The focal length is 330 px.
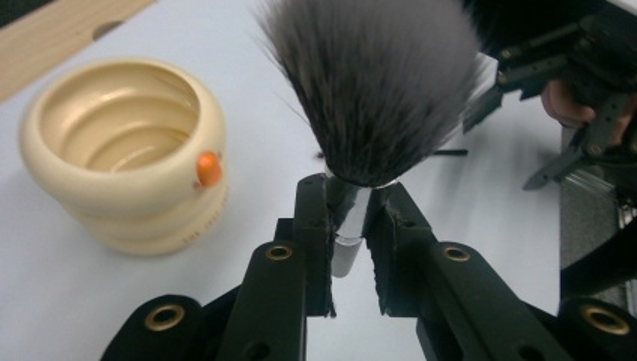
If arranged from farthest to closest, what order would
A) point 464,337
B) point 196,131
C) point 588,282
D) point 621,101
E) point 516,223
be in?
point 588,282 > point 516,223 > point 621,101 > point 196,131 > point 464,337

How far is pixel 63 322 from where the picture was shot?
0.202 meters

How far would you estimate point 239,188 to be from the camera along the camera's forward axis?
0.274 metres

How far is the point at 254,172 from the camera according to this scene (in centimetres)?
28.5

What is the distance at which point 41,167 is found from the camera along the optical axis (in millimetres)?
155

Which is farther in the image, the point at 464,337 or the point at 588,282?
the point at 588,282

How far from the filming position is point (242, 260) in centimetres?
24.5

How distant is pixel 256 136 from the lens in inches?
11.94

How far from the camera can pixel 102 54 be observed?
1.026ft

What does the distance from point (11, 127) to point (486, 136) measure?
0.453 meters

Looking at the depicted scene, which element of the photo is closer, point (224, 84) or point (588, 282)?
point (224, 84)

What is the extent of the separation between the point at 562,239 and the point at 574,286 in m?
0.732

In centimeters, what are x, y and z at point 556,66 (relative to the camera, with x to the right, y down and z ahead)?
(18.1, -8.7, 24.6)

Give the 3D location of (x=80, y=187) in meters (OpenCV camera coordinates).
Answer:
(-0.114, 0.003, 0.154)

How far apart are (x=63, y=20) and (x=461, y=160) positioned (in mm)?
454

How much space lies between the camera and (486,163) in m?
0.352

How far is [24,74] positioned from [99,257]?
0.712ft

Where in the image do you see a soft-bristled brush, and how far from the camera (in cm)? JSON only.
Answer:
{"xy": [376, 83], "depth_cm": 6.2}
